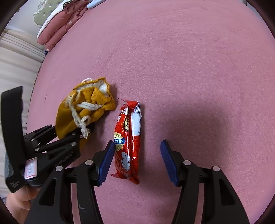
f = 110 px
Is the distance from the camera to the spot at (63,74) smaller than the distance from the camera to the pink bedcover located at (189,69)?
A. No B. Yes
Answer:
A
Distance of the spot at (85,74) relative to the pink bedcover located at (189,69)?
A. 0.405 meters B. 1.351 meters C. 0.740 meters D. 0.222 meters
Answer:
D
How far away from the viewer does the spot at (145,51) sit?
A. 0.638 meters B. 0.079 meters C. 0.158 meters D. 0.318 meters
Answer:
C
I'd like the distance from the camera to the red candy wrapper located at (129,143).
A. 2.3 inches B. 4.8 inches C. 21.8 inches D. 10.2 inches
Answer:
B
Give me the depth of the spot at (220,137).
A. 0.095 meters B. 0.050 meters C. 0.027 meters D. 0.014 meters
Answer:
A
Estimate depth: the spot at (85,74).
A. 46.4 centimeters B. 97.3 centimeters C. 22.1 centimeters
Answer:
C
